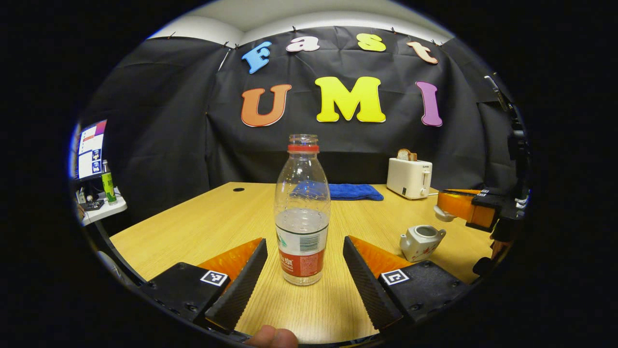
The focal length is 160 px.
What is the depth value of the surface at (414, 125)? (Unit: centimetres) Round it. About 56 centimetres from the camera.
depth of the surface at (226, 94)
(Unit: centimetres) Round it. Approximately 72 centimetres.
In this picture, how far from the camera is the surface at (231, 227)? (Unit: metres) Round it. Roughly 0.32 metres from the viewpoint.
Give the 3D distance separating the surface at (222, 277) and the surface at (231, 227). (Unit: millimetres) It comes to 296 millimetres.
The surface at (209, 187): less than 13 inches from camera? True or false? False
